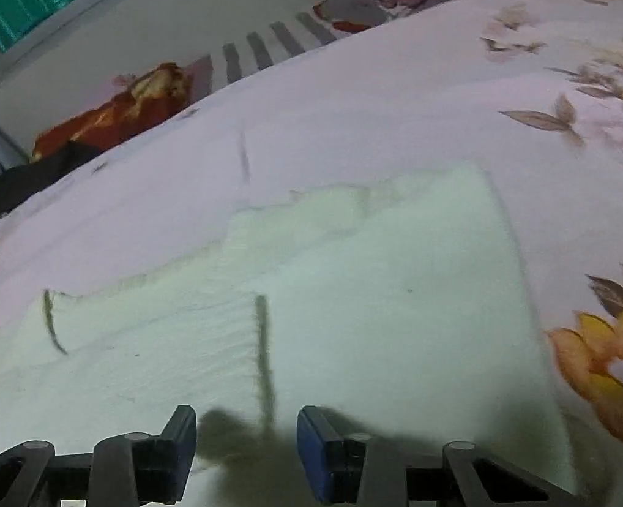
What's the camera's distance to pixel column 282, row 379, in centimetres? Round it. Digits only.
17
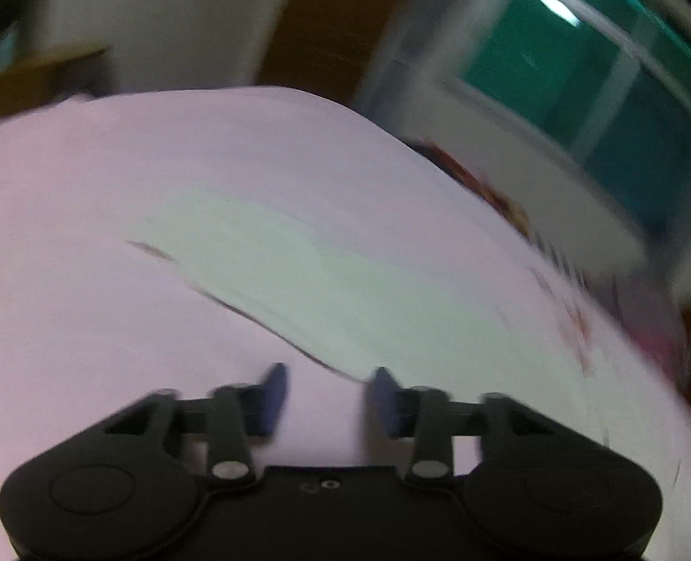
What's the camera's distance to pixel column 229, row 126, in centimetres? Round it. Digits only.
30
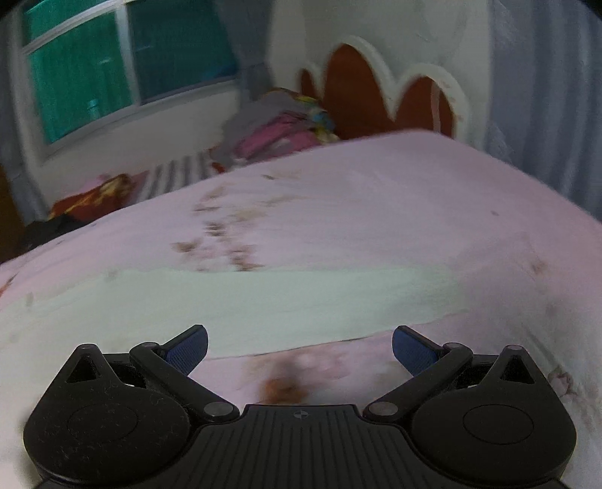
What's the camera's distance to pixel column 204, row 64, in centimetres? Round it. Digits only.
148
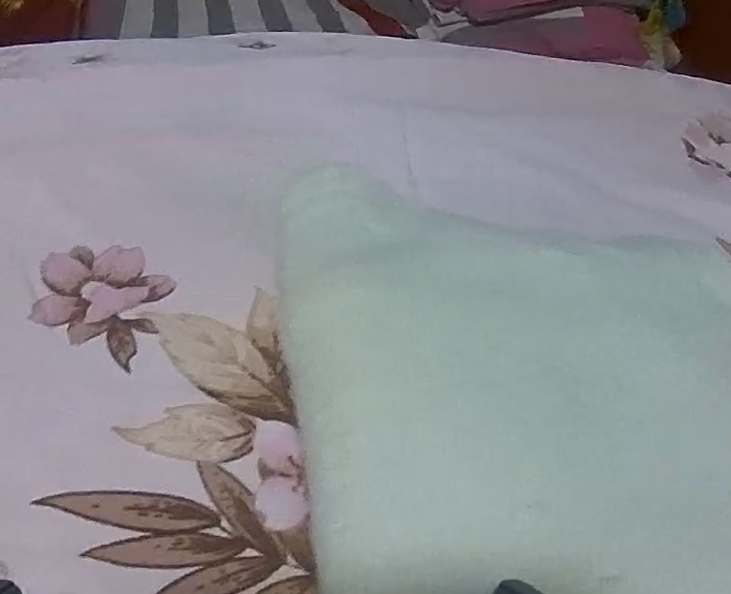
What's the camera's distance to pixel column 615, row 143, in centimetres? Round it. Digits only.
41
